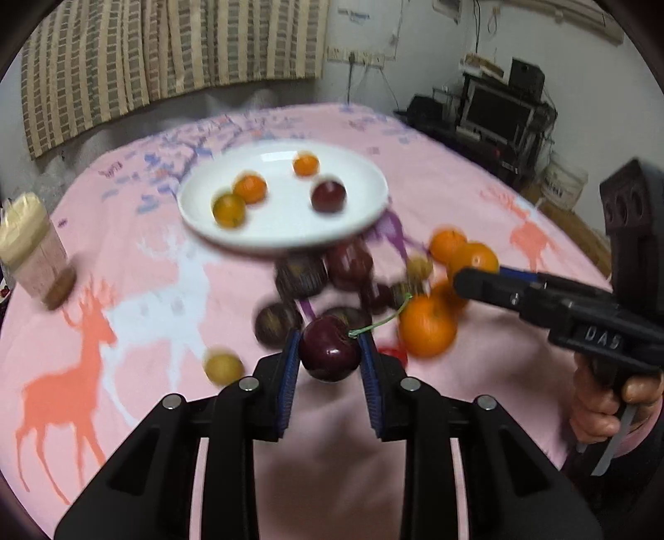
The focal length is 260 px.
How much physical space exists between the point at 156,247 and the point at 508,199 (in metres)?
0.562

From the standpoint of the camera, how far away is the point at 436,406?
6.5 centimetres

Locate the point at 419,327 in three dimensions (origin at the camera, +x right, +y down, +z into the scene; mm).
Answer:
(61, 36, 161)

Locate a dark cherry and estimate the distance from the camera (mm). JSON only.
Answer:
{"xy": [330, 349], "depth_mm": 105}

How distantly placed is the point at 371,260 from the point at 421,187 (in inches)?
9.05

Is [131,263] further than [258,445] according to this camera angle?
Yes

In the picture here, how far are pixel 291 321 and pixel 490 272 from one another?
0.127m

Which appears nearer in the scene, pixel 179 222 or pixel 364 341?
pixel 364 341

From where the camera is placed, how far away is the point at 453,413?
6.7cm

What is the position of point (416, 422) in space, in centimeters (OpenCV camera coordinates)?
(2.5, 4.2, 6.1)

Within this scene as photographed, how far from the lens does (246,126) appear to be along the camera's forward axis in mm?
532

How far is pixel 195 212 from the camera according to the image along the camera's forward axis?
257 millimetres

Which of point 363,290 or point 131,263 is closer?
point 363,290

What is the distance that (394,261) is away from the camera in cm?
25.0

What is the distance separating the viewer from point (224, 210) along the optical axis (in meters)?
0.234

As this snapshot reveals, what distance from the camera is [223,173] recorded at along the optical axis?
0.330 metres

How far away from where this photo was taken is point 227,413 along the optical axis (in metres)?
0.061

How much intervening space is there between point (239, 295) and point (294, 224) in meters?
0.102
